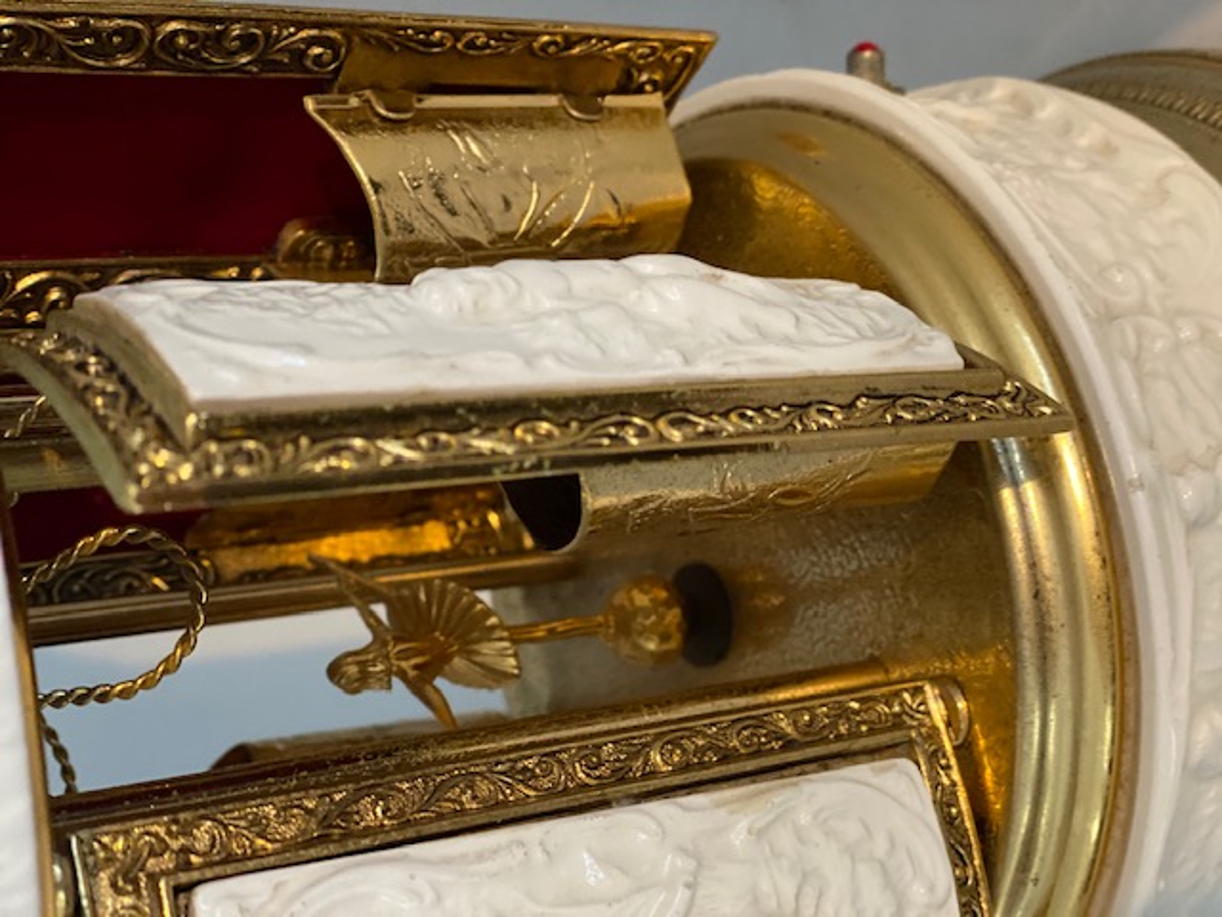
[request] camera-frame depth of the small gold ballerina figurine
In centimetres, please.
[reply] 27.7 cm
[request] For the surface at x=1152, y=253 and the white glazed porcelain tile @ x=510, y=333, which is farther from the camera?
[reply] the surface at x=1152, y=253
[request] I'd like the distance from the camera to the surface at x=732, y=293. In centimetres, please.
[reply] 23.1 cm
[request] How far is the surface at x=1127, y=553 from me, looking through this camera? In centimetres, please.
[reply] 24.1 cm
